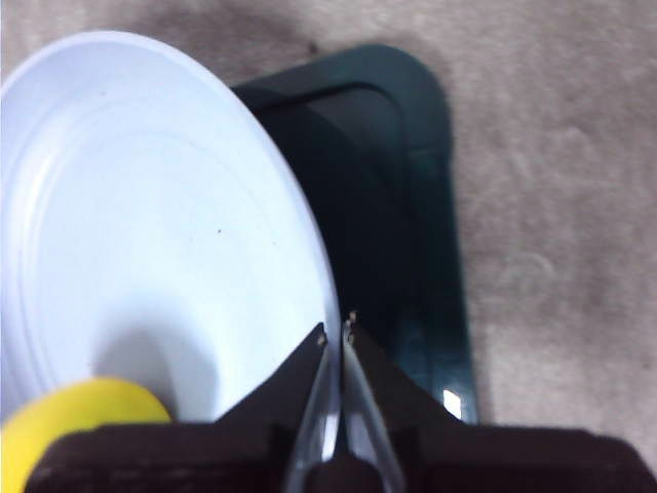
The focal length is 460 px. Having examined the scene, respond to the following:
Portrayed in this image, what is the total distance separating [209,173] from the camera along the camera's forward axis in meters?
0.160

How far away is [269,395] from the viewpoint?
0.089m

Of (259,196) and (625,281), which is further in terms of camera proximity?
(259,196)

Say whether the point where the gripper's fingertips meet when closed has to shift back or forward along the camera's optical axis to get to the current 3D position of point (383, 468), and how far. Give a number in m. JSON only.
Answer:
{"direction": "back", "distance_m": 0.044}

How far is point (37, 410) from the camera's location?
15.3 cm

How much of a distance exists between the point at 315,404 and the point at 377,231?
0.225ft

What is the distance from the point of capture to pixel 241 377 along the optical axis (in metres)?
0.165

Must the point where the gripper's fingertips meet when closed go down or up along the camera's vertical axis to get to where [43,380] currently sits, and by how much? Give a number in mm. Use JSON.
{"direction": "down", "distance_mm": 30}

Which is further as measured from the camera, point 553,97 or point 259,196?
point 259,196

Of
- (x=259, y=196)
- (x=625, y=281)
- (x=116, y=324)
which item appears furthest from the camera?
(x=116, y=324)

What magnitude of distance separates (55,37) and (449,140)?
0.197 metres

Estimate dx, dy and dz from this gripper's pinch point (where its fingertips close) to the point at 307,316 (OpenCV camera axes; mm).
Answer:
(-10, -7, 22)

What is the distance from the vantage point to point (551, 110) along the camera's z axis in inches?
5.07

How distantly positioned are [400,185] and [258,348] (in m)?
0.074

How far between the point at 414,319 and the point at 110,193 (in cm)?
12.6

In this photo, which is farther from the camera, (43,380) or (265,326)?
(43,380)

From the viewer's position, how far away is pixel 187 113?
0.507 feet

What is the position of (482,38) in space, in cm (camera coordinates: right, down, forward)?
(4.2, -6.0, 13.5)

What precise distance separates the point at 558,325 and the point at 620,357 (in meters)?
0.017

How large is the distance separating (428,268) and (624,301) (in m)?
0.053

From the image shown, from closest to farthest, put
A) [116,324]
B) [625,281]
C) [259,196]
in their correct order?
1. [625,281]
2. [259,196]
3. [116,324]

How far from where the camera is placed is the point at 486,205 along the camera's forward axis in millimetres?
138

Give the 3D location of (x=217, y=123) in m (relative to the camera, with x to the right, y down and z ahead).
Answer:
(-0.039, -0.039, 0.150)

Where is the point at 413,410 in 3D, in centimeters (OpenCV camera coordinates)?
(1.4, 3.0, 8.4)

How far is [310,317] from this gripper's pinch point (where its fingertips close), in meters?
0.024

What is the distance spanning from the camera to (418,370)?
147 millimetres

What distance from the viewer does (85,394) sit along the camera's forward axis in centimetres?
16.2
